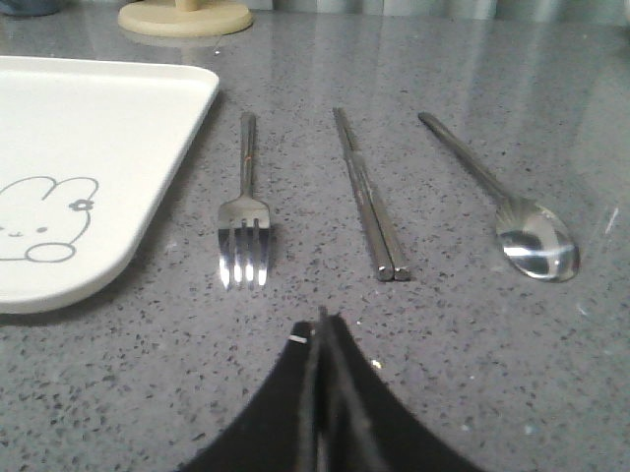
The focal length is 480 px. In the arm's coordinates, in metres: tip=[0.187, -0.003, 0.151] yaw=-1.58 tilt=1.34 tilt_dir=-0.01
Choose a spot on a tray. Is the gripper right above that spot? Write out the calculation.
Tray: at (88, 166)
Where the gripper would land: (324, 465)
Error right in the picture ≈ -0.132 m
Error up in the picture ≈ 0.170 m
Picture right, in the arm's axes = (cos(yaw), sin(yaw)) = (cos(-1.58), sin(-1.58)) = (-0.009, -1.000)
Picture up, in the arm's axes = (-sin(yaw), cos(yaw)) = (1.000, -0.009)
Move = error right × picture right + error up × picture up = -0.132 × (-0.009, -1.000) + 0.170 × (1.000, -0.009) = (0.171, 0.130) m
Target = tip + move = (0.187, -0.003) + (0.171, 0.130) = (0.358, 0.127) m
Length of the move = √(0.171² + 0.130²) = 0.215 m
Lined up (within 0.02 m)? 0.215 ≥ 0.02, so no
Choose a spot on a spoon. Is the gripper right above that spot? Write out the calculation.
Spoon: at (513, 211)
Where the gripper would land: (324, 465)
Error right in the picture ≈ 0.102 m
Error up in the picture ≈ 0.138 m
Picture right, in the arm's axes = (cos(yaw), sin(yaw)) = (cos(-1.58), sin(-1.58)) = (-0.009, -1.000)
Picture up, in the arm's axes = (-sin(yaw), cos(yaw)) = (1.000, -0.009)
Move = error right × picture right + error up × picture up = 0.102 × (-0.009, -1.000) + 0.138 × (1.000, -0.009) = (0.137, -0.103) m
Target = tip + move = (0.187, -0.003) + (0.137, -0.103) = (0.324, -0.106) m
Length of the move = √(0.137² + (-0.103)²) = 0.171 m
Lined up (within 0.02 m)? 0.171 ≥ 0.02, so no
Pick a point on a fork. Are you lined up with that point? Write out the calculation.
Fork: at (245, 211)
Where the gripper would land: (324, 465)
Error right in the picture ≈ -0.035 m
Error up in the picture ≈ 0.113 m
Picture right, in the arm's axes = (cos(yaw), sin(yaw)) = (cos(-1.58), sin(-1.58)) = (-0.009, -1.000)
Picture up, in the arm's axes = (-sin(yaw), cos(yaw)) = (1.000, -0.009)
Move = error right × picture right + error up × picture up = -0.035 × (-0.009, -1.000) + 0.113 × (1.000, -0.009) = (0.113, 0.034) m
Target = tip + move = (0.187, -0.003) + (0.113, 0.034) = (0.300, 0.031) m
Length of the move = √(0.113² + 0.034²) = 0.118 m
Lined up (within 0.02 m)? 0.118 ≥ 0.02, so no
